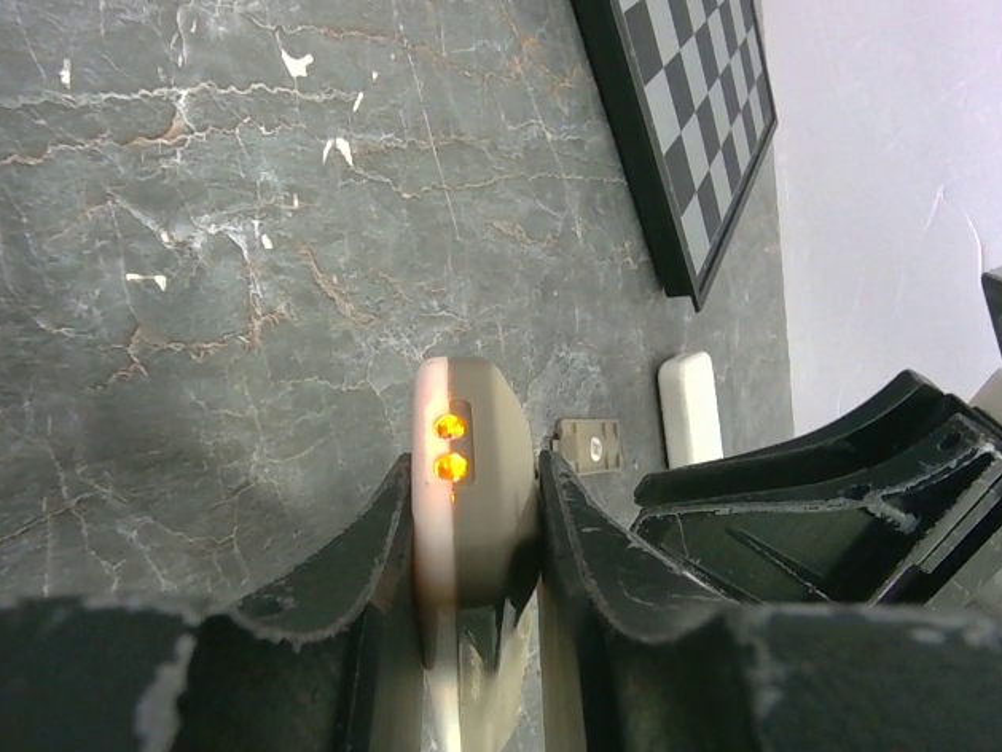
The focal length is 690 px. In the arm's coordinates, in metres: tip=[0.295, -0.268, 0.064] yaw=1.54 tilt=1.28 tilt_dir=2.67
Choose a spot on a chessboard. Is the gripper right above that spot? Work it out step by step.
Chessboard: pixel (673, 48)
Going straight down, the gripper lands at: (310, 477)
Gap right in the picture ≈ 0.213 m
Gap up in the picture ≈ 0.238 m
Picture right, in the arm's axes = (cos(yaw), sin(yaw)) = (cos(1.54), sin(1.54)) = (0.031, 1.000)
Picture up, in the arm's axes = (-sin(yaw), cos(yaw)) = (-1.000, 0.031)
Move = gap right × picture right + gap up × picture up = 0.213 × (0.031, 1.000) + 0.238 × (-1.000, 0.031) = (-0.231, 0.220) m
Target = tip + move = (0.295, -0.268) + (-0.231, 0.220) = (0.064, -0.048) m
Distance to move = √((-0.231)² + 0.220²) = 0.319 m
Lined up (within 0.02 m)? 0.319 ≥ 0.02, so no
